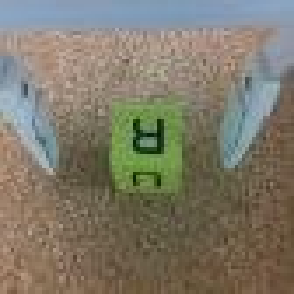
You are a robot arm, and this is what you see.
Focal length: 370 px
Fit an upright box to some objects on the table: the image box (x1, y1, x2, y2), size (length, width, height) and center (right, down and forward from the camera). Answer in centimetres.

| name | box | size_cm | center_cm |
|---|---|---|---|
| green letter cube | [108, 105, 182, 192] | [3.4, 3.3, 4.3] | [0.0, 0.3, 19.5] |

